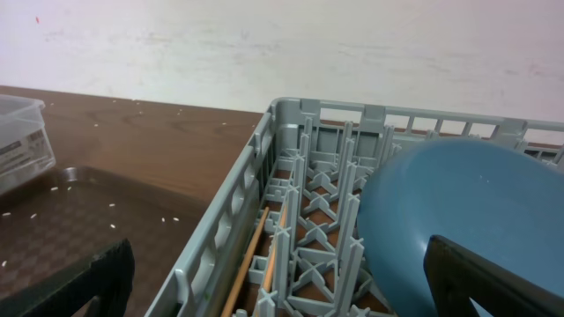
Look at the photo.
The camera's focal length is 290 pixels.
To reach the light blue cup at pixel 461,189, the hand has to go right.
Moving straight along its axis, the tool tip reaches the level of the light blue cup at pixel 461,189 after 11.8 cm.
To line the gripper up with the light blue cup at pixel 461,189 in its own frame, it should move 13.9 cm right and 4.3 cm down.
